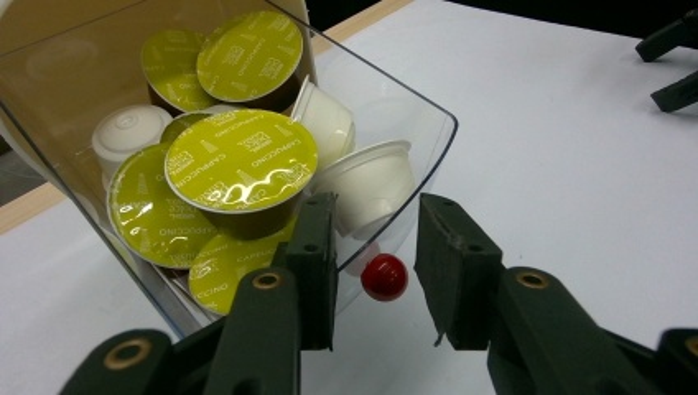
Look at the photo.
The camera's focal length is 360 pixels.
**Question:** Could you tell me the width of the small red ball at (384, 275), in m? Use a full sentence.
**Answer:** A gripper closing on the small red ball at (384, 275) needs an opening of about 0.013 m.

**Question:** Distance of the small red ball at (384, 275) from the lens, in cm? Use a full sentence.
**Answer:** The range from the camera to the small red ball at (384, 275) is 10.5 cm.

